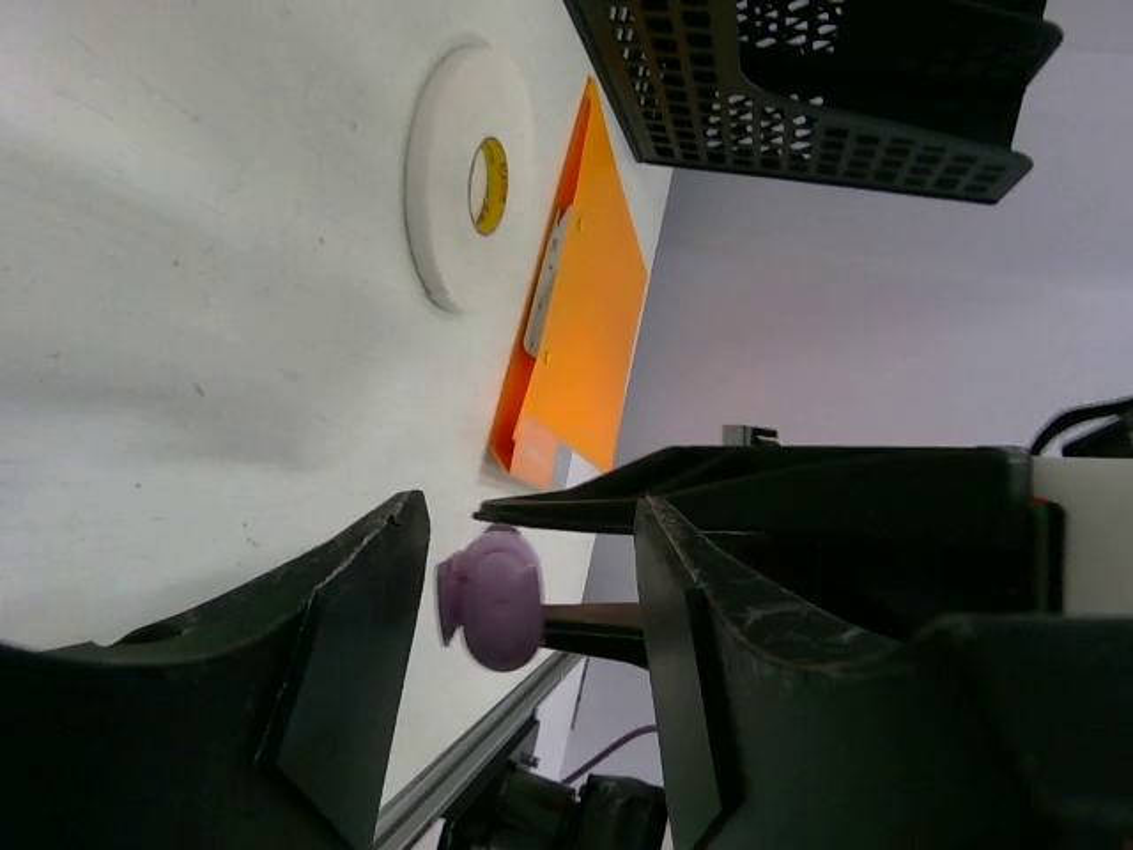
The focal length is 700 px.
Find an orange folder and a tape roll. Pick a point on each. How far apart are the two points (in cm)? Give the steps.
Orange folder: at (563, 394), depth ≈ 47.1 cm
Tape roll: at (473, 216), depth ≈ 29.7 cm
Offset across the image ≈ 7.8 cm
Depth offset = 47.1 − 29.7 = 17.4 cm
Total distance = √(offset across the image² + depth offset²) = √(7.8² + 17.4²) = 19.1 cm
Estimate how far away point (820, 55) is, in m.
0.531
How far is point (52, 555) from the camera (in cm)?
15.3
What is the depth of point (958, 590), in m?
0.155
